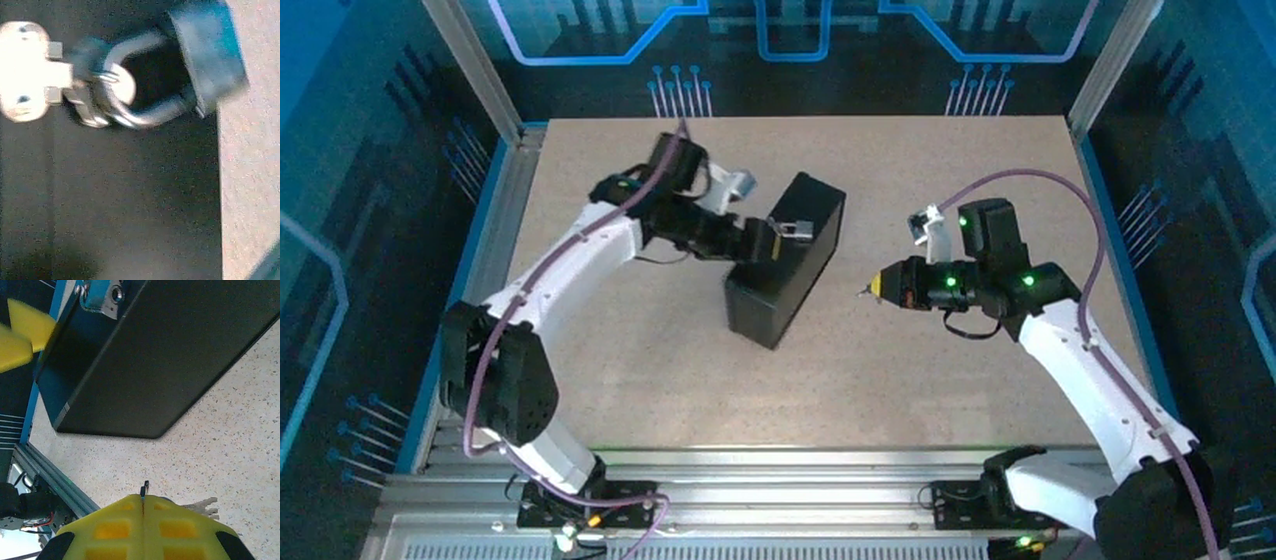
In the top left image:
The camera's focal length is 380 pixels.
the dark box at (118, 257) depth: 11.3 centimetres
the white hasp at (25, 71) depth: 9.4 centimetres
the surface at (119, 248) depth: 11.3 centimetres
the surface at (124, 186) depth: 11.6 centimetres
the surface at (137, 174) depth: 12.0 centimetres
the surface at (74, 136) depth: 10.5 centimetres
